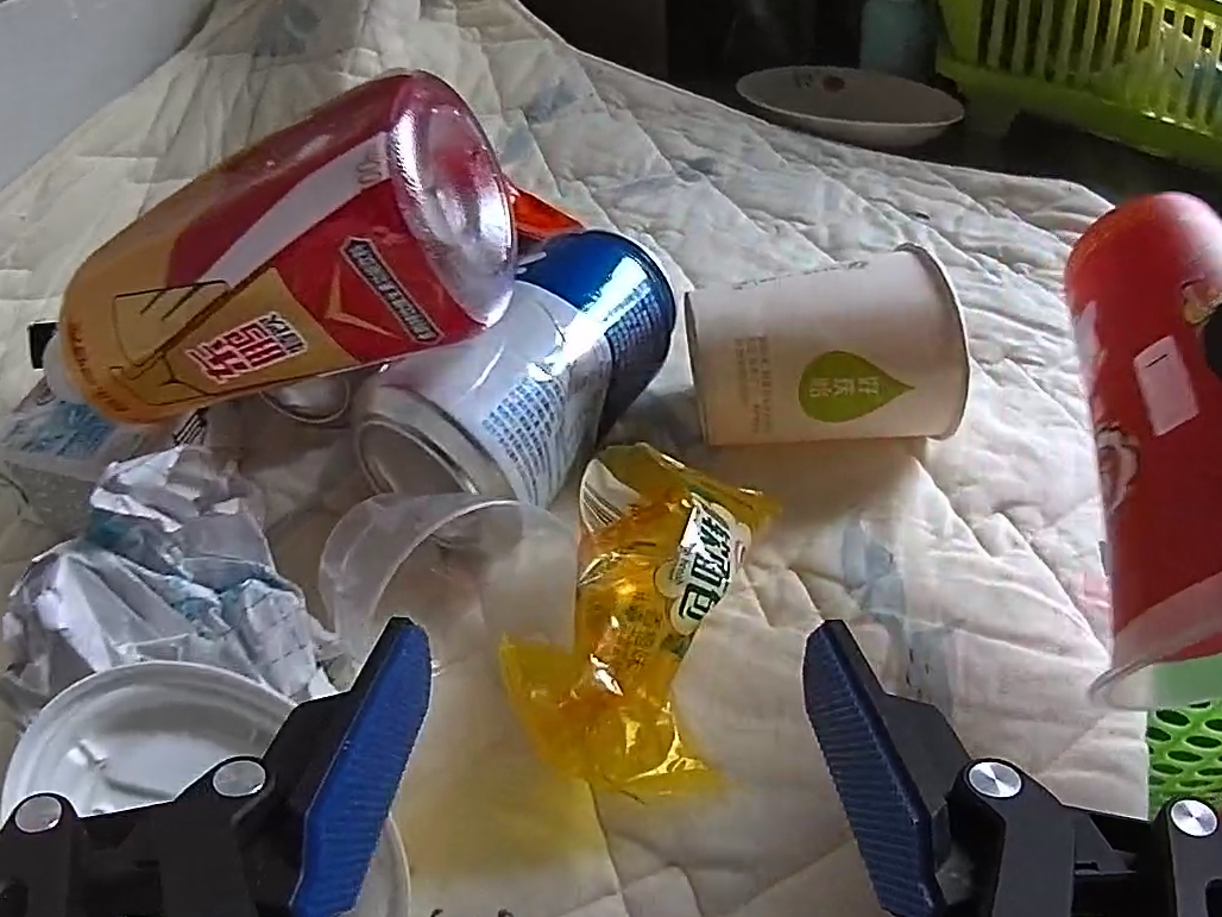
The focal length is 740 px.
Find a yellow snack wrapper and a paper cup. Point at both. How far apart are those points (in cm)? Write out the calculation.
Yellow snack wrapper: at (667, 533), depth ≈ 15.8 cm
Paper cup: at (851, 351), depth ≈ 21.3 cm
Difference in the image plane ≈ 7.6 cm
Depth difference = 21.3 - 15.8 = 5.5 cm
Distance = sqrt(difference in the image plane^2 + depth difference^2) = sqrt(7.6^2 + 5.5^2) = 9.4 cm
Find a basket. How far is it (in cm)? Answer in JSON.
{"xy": [1142, 61], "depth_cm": 41.5}
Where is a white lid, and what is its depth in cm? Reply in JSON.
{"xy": [125, 738], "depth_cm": 12.9}
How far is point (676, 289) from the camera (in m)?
0.335
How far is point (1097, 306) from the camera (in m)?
0.149
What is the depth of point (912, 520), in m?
0.224
